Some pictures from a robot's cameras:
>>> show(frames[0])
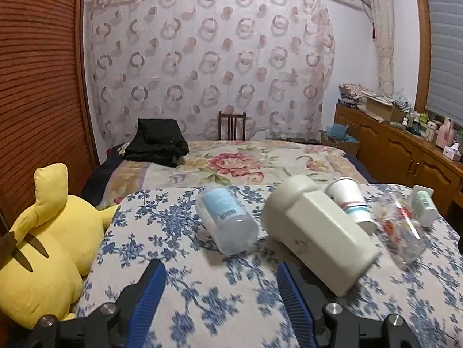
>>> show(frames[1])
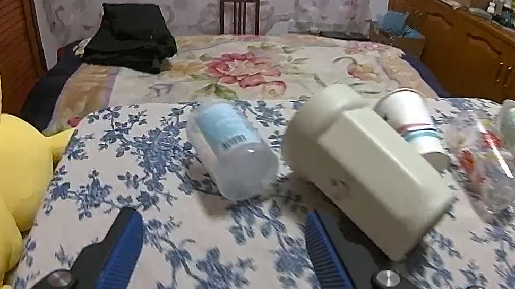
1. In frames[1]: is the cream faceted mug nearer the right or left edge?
right
